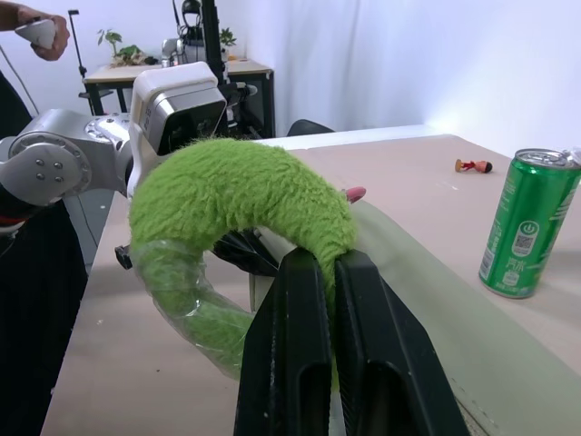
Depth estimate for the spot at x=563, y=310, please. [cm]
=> Looks like 33.3 cm.
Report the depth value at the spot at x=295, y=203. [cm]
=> Roughly 9.1 cm from the viewpoint.
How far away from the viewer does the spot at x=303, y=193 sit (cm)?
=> Approximately 9.1 cm.
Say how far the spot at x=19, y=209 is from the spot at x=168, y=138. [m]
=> 0.165 m
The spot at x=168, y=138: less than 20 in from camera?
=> Yes.
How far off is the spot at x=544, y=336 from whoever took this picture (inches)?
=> Depth: 12.1 in.
